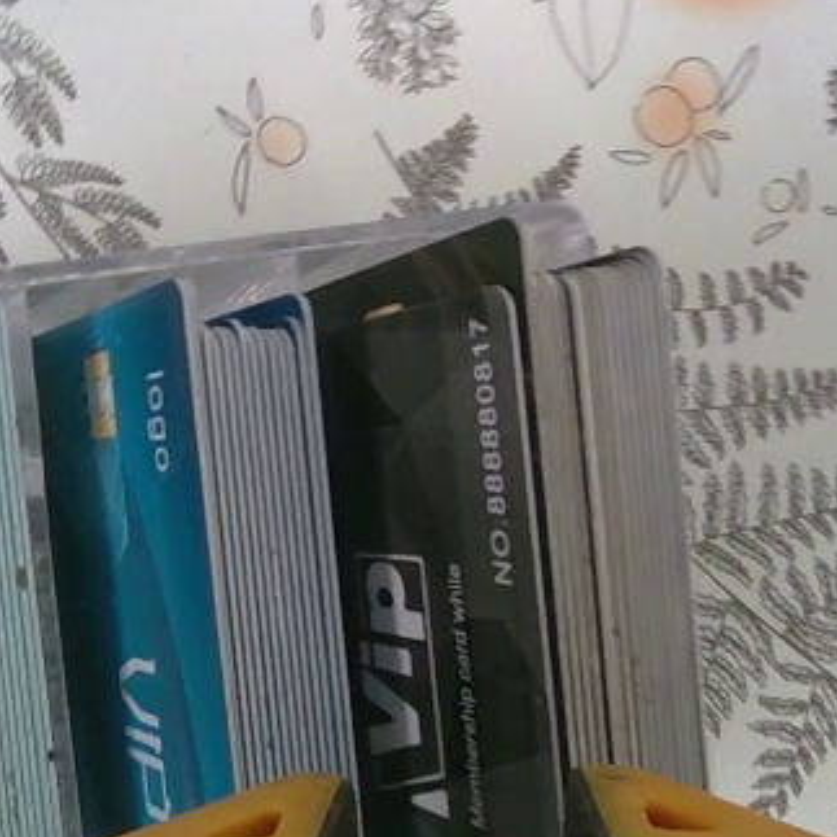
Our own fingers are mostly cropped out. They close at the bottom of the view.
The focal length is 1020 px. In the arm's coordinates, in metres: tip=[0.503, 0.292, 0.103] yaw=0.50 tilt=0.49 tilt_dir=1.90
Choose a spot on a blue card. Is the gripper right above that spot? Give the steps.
Blue card: at (130, 581)
Where the gripper would land: (448, 768)
Gap right in the image ~ -0.037 m
Gap up in the image ~ 0.018 m
Image right, in the arm's axes = (cos(yaw), sin(yaw)) = (cos(0.50), sin(0.50)) = (0.878, 0.479)
Image up, in the arm's axes = (-sin(yaw), cos(yaw)) = (-0.479, 0.878)
Move = gap right * image right + gap up * image up = -0.037 * (0.878, 0.479) + 0.018 * (-0.479, 0.878) = (-0.041, -0.002) m
Target = tip + move = (0.503, 0.292) + (-0.041, -0.002) = (0.462, 0.290) m
Distance to move = sqrt((-0.041)**2 + (-0.002)**2) = 0.041 m
Lined up (within 0.02 m)? 0.041 >= 0.02, so no
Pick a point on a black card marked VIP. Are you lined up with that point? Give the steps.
Black card marked VIP: at (454, 581)
Where the gripper would land: (448, 768)
Gap right in the image ~ 0.001 m
Gap up in the image ~ 0.020 m
Image right, in the arm's axes = (cos(yaw), sin(yaw)) = (cos(0.50), sin(0.50)) = (0.878, 0.479)
Image up, in the arm's axes = (-sin(yaw), cos(yaw)) = (-0.479, 0.878)
Move = gap right * image right + gap up * image up = 0.001 * (0.878, 0.479) + 0.020 * (-0.479, 0.878) = (-0.009, 0.018) m
Target = tip + move = (0.503, 0.292) + (-0.009, 0.018) = (0.494, 0.310) m
Distance to move = sqrt((-0.009)**2 + 0.018**2) = 0.02012 m
Lined up (within 0.02 m)? 0.02012 >= 0.02, so no
